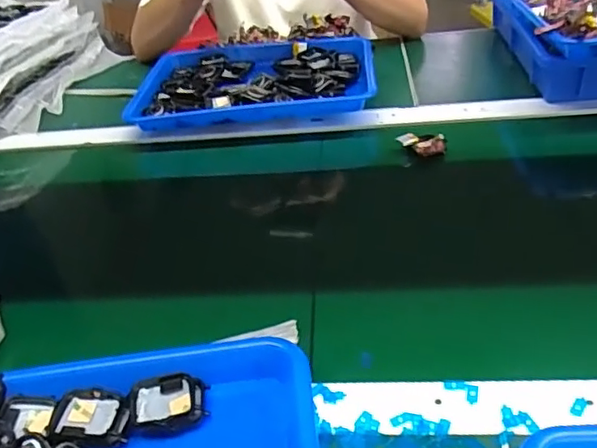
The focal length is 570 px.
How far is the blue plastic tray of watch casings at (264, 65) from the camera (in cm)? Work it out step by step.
Edges: (128, 102), (376, 80)
True size ≈ 36.0 cm
Apparent size = √((376 - 128)² + (102 - 80)²) = 249 px
Distance from the camera = focal length × true size / apparent size = 570 × 36.0 / 249 = 82.4 cm
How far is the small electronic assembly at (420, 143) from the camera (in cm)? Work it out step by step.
Edges: (395, 140), (446, 141)
True size ≈ 5.8 cm
Apparent size = √((446 - 395)² + (141 - 140)²) = 51 px
Distance from the camera = focal length × true size / apparent size = 570 × 5.8 / 51 = 64.8 cm
